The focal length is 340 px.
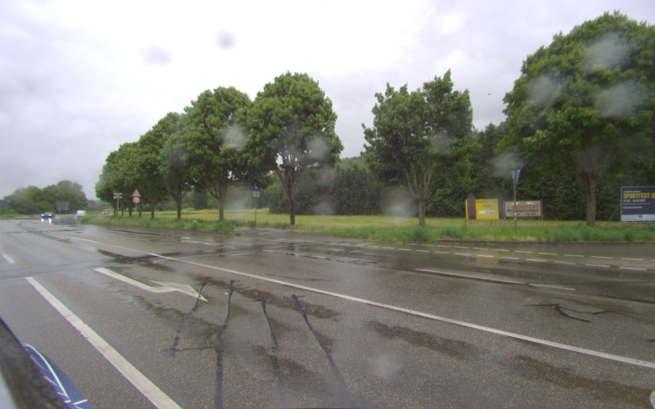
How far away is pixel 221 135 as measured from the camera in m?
27.8

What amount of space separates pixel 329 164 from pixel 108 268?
55.0 feet

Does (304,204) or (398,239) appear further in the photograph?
(304,204)

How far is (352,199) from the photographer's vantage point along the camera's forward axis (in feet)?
192

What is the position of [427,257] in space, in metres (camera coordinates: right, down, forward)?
(4.67, 2.33, 15.16)

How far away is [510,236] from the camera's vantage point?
1482cm

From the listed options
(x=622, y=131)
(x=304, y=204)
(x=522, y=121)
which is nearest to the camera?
(x=622, y=131)

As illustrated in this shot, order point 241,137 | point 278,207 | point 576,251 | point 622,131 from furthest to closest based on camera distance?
point 278,207 → point 241,137 → point 622,131 → point 576,251

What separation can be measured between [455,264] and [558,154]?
1529cm

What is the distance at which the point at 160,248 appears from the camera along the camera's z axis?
12.9m

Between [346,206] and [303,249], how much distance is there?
46.7 m

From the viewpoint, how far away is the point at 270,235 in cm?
1983

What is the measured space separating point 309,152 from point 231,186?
35.7 ft

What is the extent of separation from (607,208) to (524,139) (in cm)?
2157

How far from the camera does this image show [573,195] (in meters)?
35.9

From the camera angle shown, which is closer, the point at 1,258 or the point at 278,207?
the point at 1,258

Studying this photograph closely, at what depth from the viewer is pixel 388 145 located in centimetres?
1987

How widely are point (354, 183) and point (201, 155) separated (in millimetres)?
35816

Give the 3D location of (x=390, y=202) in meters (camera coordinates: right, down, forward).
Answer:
(10.56, -0.05, 53.15)

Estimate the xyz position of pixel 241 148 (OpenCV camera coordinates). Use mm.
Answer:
(-5376, -3560, 22690)

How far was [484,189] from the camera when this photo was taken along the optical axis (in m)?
42.1

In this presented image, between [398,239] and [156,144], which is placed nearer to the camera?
[398,239]

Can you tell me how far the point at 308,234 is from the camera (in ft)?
62.5
